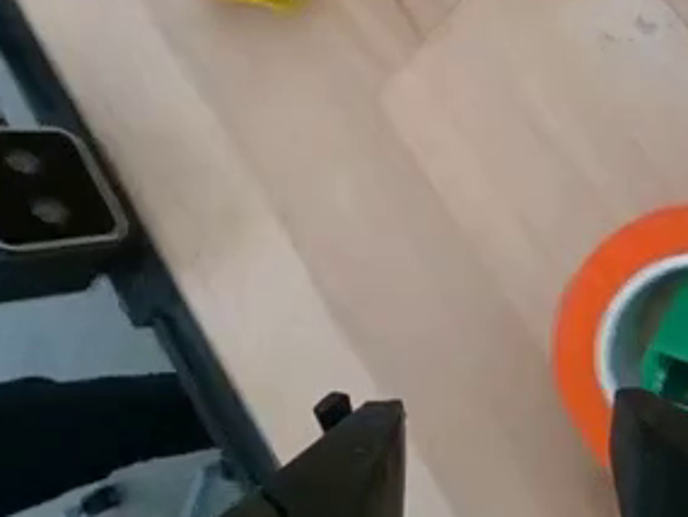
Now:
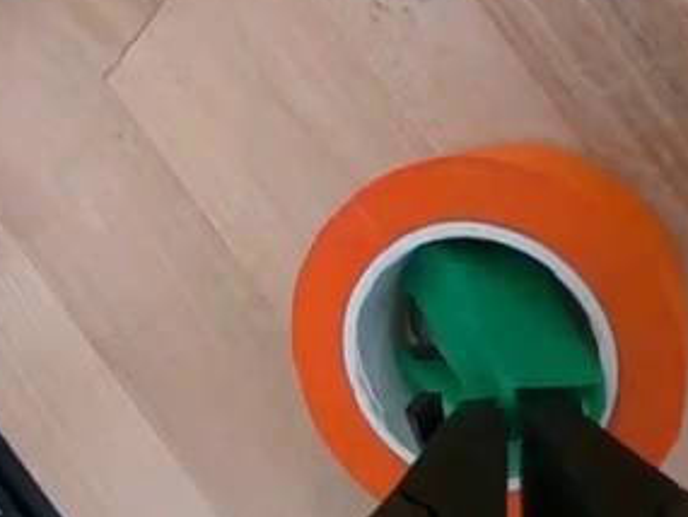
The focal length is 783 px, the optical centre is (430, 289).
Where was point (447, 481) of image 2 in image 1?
on the gripper
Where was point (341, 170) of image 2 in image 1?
[565, 166]
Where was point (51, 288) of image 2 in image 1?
[303, 262]
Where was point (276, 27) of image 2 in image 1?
[520, 55]
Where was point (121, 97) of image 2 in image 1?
[385, 109]
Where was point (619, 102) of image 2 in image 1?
out of view
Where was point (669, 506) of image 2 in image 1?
on the gripper
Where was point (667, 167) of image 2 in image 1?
out of view
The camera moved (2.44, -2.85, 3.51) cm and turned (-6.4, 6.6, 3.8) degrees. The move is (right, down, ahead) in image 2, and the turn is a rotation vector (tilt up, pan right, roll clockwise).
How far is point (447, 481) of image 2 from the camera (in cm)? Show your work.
In image 1: it moves with the camera, so can't triangulate
Estimated depth ≈ 7.5 cm
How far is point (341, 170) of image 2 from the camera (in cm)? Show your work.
In image 1: (565, 166)
Lens distortion: small
With the camera's turn undone = (565, 166) rotated by (6.4, -6.6, -3.8) degrees = (464, 71)
Disparity in x = 464 − 341 = 123 px
Pixels from centre = 464 − 430 = 34 px
Depth = (focal length × move right − pixels from centre × move ahead) ÷ disparity = (783 × 2.44 − 34 × 3.51) ÷ 123 = (1910.52 − 119.34) ÷ 123 = 1791.18 ÷ 123 = 14.6 cm
